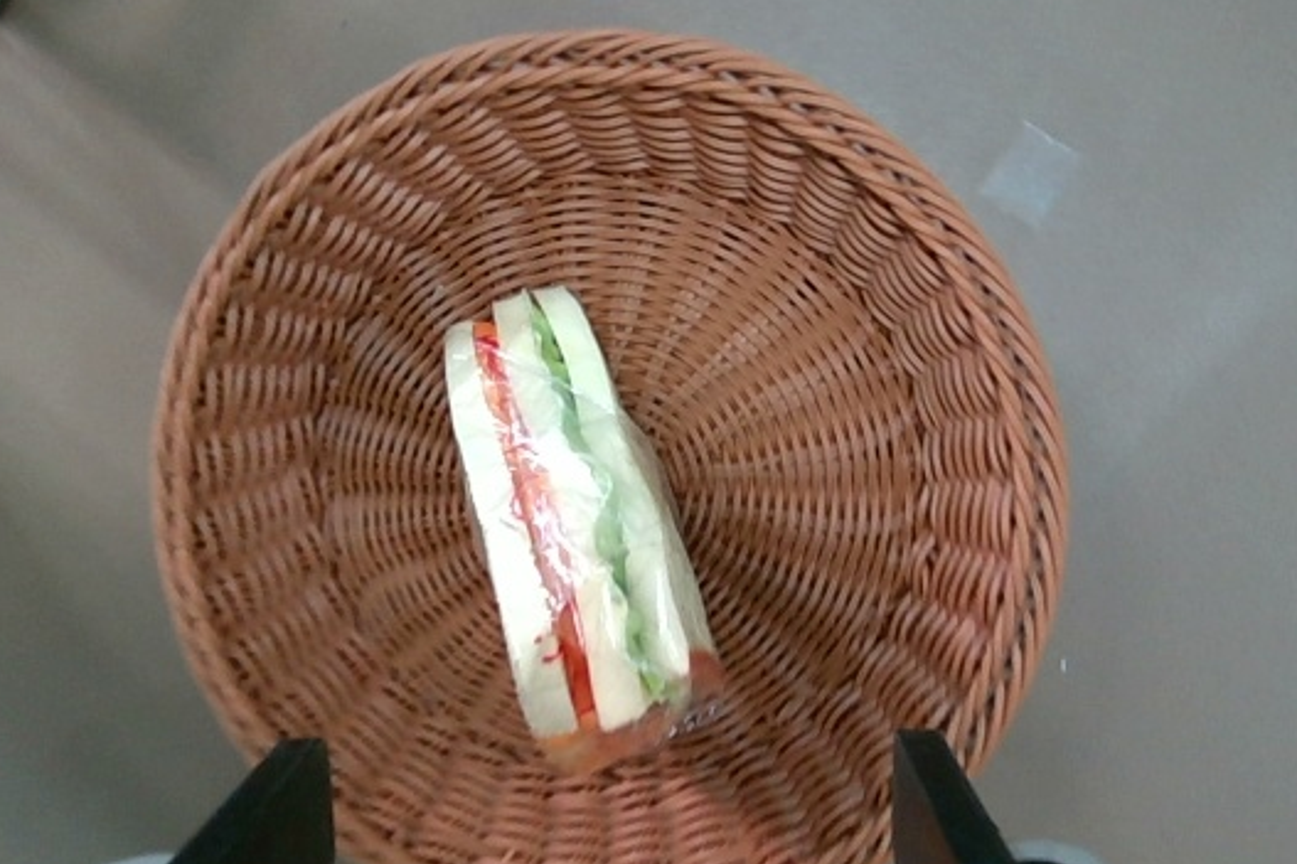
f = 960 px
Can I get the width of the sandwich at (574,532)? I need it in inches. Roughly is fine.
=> 2
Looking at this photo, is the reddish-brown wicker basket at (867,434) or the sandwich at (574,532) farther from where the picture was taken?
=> reddish-brown wicker basket
